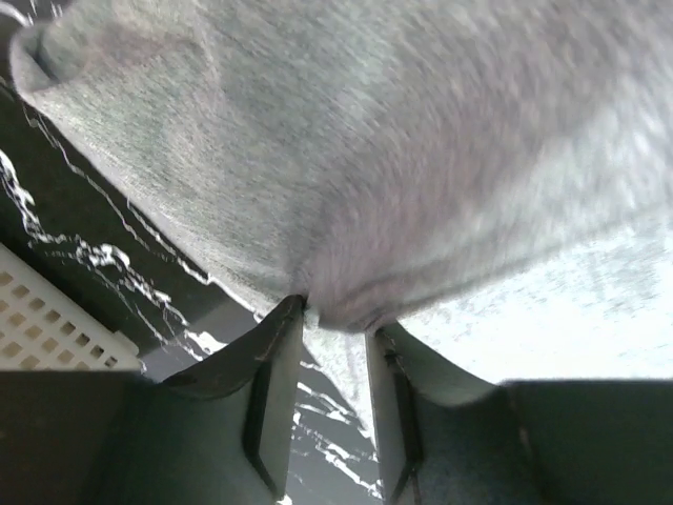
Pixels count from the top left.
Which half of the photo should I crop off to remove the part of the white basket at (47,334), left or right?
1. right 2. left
2. left
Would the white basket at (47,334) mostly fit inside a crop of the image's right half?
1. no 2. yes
1. no
